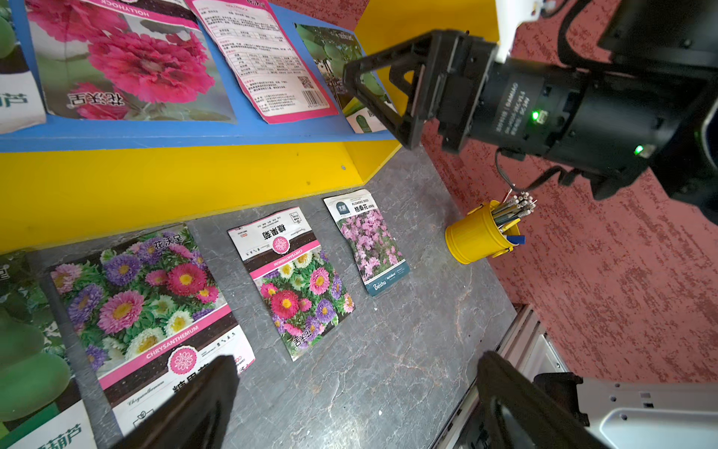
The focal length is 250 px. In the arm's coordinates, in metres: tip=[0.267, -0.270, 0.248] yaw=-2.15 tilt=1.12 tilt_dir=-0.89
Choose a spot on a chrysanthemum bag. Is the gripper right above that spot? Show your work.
Chrysanthemum bag: at (147, 295)
Where the gripper would land: (236, 384)
Offset right in the image ≈ -0.102 m
Offset up in the image ≈ 0.071 m
Image right, in the arm's axes = (cos(yaw), sin(yaw)) = (cos(-2.15), sin(-2.15)) = (-0.547, -0.837)
Image up, in the arm's axes = (-sin(yaw), cos(yaw)) = (0.837, -0.547)
Move = offset right × image right + offset up × image up = -0.102 × (-0.547, -0.837) + 0.071 × (0.837, -0.547) = (0.115, 0.047) m
New position = tip + move = (0.267, -0.270) + (0.115, 0.047) = (0.382, -0.223) m
Distance to move = √(0.115² + 0.047²) = 0.124 m
Lined up (within 0.02 m)? 0.124 ≥ 0.02, so no
